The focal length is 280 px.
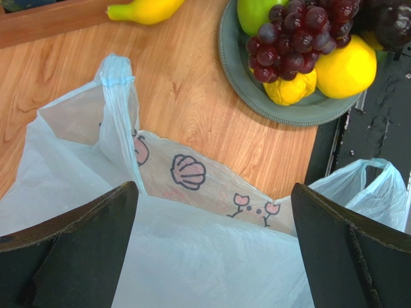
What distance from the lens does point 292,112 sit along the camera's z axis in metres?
0.363

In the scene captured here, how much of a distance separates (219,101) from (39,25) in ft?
0.746

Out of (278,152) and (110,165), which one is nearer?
(110,165)

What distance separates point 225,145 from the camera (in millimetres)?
367

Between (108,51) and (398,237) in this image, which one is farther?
(108,51)

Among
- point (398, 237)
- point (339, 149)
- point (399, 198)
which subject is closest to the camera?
point (398, 237)

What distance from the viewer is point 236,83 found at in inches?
13.89

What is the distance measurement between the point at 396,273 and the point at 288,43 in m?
0.255

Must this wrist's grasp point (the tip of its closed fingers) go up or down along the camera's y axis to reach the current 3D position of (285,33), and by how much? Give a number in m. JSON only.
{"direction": "up", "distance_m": 0.140}

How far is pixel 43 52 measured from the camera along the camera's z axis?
0.348 m

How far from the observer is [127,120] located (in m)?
0.253

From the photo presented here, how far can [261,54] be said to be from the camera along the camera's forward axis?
0.280 m

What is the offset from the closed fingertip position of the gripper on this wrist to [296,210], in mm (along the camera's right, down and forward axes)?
(42, 9, -7)

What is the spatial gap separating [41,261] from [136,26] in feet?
1.169

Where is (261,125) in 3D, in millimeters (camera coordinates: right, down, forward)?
(77, -39, 376)

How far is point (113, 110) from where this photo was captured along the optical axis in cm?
24.4

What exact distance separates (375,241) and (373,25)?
1.005 feet

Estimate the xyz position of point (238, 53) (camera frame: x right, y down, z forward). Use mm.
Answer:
(43, -132, 362)

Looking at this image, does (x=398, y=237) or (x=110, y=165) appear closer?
(x=398, y=237)

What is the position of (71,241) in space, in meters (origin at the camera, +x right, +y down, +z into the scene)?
(-0.040, 0.026, 0.083)

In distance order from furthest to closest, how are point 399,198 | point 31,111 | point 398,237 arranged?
1. point 31,111
2. point 399,198
3. point 398,237

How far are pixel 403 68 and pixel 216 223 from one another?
374 millimetres

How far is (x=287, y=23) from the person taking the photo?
0.872ft

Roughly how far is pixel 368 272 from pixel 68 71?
375 millimetres

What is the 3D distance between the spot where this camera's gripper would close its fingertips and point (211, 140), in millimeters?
220

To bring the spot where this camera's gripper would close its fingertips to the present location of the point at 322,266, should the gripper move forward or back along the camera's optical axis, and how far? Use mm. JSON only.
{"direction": "back", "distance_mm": 43}

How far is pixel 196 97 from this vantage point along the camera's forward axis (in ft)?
1.204
